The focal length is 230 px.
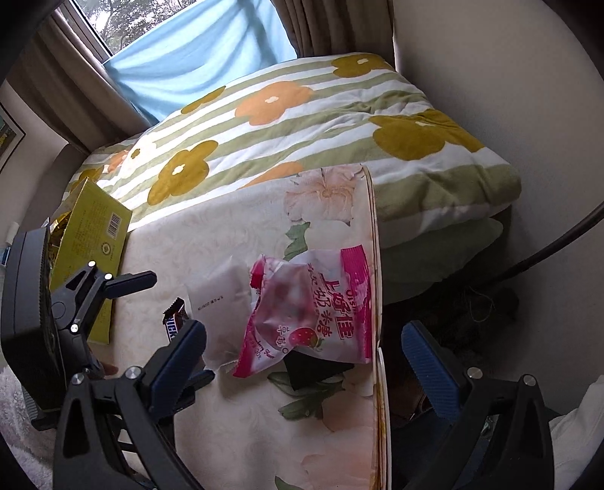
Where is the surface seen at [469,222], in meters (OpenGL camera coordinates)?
(0.339, 0.067, -0.376)

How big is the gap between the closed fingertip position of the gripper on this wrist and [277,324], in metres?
0.020

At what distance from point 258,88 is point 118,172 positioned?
827mm

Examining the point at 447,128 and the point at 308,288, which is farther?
the point at 447,128

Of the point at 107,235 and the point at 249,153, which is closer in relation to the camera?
the point at 107,235

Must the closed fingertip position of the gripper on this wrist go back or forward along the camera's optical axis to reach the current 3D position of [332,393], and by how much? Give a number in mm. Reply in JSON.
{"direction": "forward", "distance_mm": 33}

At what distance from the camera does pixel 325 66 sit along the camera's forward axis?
71.9cm

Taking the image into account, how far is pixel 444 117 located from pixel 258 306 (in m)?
0.616

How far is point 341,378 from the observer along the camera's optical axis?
166 millimetres

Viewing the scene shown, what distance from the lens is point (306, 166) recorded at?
17.50 inches

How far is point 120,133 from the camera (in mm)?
1060

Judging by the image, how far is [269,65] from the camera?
1.005 m

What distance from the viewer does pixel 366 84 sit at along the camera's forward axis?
1.948 feet

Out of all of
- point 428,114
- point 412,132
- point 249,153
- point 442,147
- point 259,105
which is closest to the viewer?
point 442,147

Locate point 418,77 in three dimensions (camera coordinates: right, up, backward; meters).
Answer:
(0.516, 0.793, -0.697)

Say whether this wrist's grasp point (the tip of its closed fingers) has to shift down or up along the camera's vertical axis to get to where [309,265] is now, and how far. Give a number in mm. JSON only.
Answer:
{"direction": "up", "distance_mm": 29}

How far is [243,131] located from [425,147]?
54.8 cm

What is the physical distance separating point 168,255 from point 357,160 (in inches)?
14.49

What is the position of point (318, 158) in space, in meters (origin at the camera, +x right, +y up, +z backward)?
(0.033, 0.200, -0.446)

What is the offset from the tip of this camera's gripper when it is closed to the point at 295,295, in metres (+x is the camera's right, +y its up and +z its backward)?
(-0.005, 0.012, -0.016)

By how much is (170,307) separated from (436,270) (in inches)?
20.28

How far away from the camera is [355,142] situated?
44.0 centimetres

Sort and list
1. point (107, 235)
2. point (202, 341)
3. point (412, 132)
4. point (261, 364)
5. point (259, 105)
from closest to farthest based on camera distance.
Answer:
point (202, 341), point (261, 364), point (107, 235), point (412, 132), point (259, 105)

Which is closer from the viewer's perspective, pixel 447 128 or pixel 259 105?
pixel 447 128

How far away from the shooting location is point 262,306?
14.4cm

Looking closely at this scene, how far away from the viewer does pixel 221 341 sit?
0.178 m

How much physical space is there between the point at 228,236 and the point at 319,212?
105 mm
